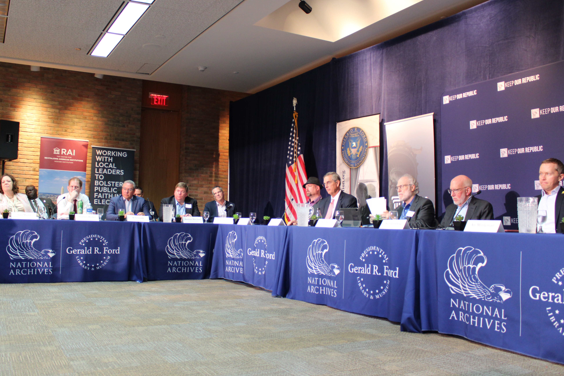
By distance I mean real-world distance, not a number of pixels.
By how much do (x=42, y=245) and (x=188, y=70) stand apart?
4436 mm

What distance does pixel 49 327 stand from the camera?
115 inches

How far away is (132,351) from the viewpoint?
8.02ft

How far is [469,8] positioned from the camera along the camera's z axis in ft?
17.5

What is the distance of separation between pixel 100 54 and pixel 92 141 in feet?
6.77

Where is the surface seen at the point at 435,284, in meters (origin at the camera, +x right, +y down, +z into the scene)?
(1.01, 0.64, 3.11)

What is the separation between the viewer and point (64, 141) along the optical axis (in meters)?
8.49

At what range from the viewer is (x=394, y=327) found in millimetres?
3282

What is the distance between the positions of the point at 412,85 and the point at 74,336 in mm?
4791

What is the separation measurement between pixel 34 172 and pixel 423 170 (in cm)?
670

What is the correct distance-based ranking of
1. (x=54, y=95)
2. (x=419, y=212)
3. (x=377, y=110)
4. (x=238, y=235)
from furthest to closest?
(x=54, y=95), (x=377, y=110), (x=238, y=235), (x=419, y=212)

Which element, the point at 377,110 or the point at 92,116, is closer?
the point at 377,110

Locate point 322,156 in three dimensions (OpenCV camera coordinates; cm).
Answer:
(64, -49, 730)

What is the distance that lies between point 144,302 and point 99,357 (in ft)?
5.47

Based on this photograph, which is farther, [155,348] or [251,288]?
[251,288]

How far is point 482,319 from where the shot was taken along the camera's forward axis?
280 cm

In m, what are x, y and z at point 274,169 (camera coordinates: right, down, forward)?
(-0.15, -0.35, 8.44)

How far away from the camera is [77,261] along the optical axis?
4.99 meters

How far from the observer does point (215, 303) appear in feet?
13.2

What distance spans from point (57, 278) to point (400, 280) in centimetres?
362

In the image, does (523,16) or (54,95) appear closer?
(523,16)

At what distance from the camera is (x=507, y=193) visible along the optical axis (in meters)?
4.75

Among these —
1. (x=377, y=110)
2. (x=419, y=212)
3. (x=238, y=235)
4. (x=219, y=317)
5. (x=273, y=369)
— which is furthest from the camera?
(x=377, y=110)
